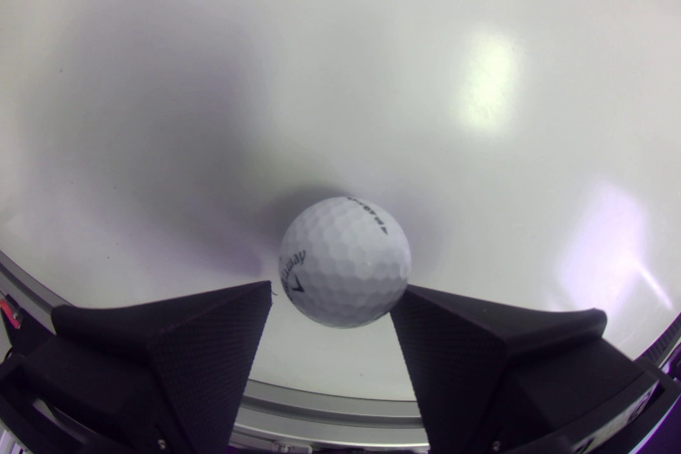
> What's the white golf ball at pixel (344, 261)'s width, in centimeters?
4.8 centimeters
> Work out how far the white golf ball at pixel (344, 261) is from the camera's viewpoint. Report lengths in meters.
0.095 meters
